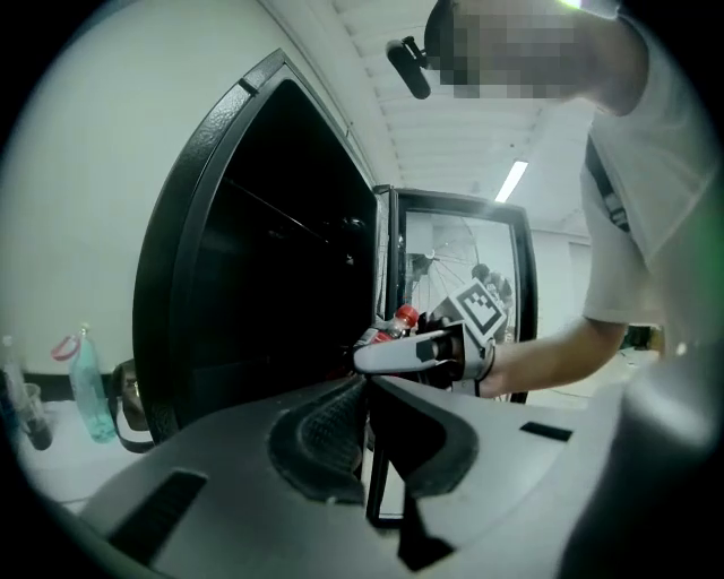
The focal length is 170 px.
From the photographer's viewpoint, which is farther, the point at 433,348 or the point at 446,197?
the point at 446,197

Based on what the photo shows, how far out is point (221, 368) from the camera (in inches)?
12.59

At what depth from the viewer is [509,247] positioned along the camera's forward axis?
0.378 metres

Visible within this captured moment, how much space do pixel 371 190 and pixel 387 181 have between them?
2.523 m

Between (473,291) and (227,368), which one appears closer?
(473,291)

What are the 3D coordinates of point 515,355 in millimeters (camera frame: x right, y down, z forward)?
(195, 86, 171)

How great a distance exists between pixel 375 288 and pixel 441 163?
9.511 ft

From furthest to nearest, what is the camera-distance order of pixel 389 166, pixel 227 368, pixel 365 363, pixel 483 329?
pixel 389 166 → pixel 227 368 → pixel 483 329 → pixel 365 363

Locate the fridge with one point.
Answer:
(283, 261)

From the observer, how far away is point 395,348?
138 millimetres

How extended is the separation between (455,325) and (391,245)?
0.251 metres

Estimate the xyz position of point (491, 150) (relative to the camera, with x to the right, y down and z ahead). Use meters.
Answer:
(1.777, -1.950, 1.670)

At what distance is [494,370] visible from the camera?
16.7cm

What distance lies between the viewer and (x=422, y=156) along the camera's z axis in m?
2.119

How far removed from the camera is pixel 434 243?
0.410m

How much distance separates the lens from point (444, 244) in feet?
1.343

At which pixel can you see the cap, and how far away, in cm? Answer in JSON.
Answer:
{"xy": [406, 317], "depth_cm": 20.7}

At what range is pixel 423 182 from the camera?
2.701 meters

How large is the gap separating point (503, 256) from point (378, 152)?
222.5cm
